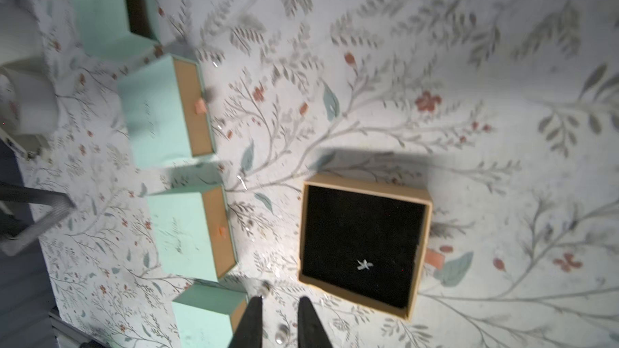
Question: Could you tell me how far to the left or right the earrings at pixel (281, 332) is from the fingers?
Answer: Left: 0.2cm

Question: If I wanted my jaws lined up with the tray at pixel (364, 183), how far would I slide sideways?
A: right: 6.5cm
B: left: 6.5cm
Answer: A: right: 6.5cm

Question: Moving forward 20cm along where it's aimed, does the hand stay short of the tray at pixel (364, 183)?
A: No
B: Yes
Answer: A: No

Question: remaining TCP advance to the earrings at pixel (281, 332)?
A: 4.9cm
B: 39.3cm
C: 19.6cm
D: 9.8cm
Answer: D: 9.8cm

